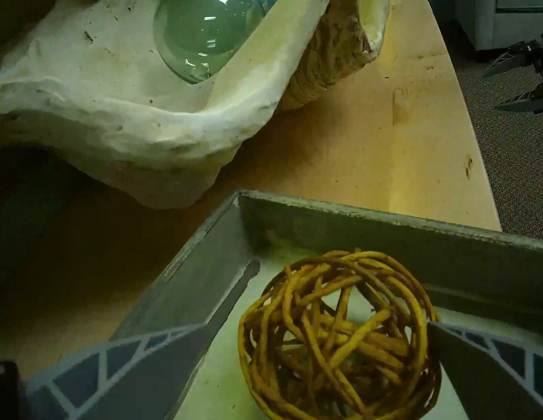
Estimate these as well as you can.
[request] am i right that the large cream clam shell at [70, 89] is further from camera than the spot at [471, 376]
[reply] yes
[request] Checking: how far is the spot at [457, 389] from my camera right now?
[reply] 8.1 cm
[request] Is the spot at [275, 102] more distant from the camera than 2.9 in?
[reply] yes
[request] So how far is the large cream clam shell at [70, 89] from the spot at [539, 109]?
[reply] 60.6 cm
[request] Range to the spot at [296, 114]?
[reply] 36.3 cm
